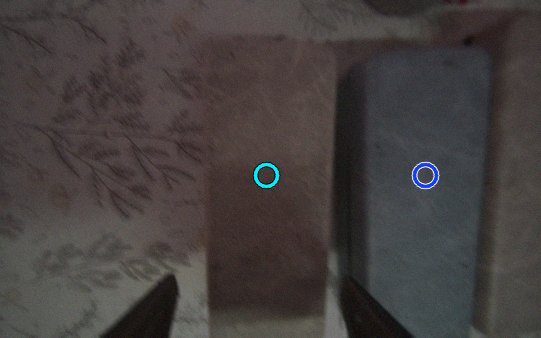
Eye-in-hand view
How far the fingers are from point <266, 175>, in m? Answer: Around 0.050 m, I'd say.
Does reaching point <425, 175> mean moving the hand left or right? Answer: Going by the photo, right.
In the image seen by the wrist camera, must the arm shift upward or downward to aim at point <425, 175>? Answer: Up in the wrist-cam view.
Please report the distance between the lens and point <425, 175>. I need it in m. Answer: I'd estimate 0.096 m.
